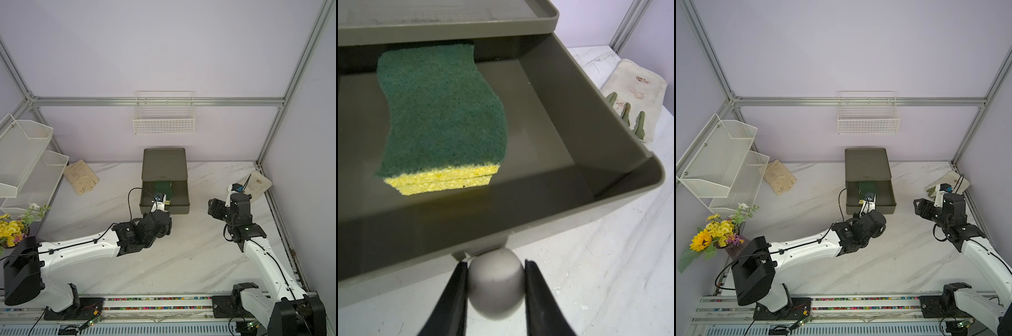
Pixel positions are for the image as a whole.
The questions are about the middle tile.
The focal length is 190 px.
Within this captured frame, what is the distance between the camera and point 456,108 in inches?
4.36

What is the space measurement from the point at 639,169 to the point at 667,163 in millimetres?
375

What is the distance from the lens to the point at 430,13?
139 mm

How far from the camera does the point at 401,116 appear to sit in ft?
0.338

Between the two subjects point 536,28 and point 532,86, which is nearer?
point 536,28

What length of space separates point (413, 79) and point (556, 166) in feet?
0.403

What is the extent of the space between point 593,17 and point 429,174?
657 millimetres

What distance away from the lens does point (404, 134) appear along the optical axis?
0.323 feet

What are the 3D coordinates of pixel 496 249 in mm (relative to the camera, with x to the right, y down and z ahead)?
(-5, 38, 93)

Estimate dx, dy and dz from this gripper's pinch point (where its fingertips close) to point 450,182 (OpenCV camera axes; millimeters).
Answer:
(-30, -41, 20)

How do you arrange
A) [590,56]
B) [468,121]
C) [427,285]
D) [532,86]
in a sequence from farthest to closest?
[590,56] → [427,285] → [532,86] → [468,121]

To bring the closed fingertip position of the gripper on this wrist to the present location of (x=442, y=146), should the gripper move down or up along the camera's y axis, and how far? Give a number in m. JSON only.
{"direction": "up", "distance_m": 0.060}

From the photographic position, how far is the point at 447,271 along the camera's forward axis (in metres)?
0.107

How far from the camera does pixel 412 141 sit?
9.8cm

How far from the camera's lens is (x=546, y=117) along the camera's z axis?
184mm

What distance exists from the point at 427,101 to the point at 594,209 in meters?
0.110

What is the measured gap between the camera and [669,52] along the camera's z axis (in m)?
0.508

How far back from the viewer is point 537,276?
0.271ft

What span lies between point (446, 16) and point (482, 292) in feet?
0.566

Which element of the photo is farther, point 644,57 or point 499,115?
point 644,57

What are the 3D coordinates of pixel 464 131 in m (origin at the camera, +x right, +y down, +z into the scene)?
(-0.024, -0.020, 0.105)

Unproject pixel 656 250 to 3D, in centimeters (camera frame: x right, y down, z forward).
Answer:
(23.1, 11.9, 30.5)

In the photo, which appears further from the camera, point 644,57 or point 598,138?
point 644,57

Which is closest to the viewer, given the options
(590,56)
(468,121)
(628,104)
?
(468,121)

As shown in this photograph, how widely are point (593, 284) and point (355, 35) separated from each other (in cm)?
34.7

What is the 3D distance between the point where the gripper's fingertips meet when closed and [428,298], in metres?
0.189

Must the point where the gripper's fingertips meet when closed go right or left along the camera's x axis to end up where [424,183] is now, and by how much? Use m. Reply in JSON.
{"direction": "left", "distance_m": 0.043}
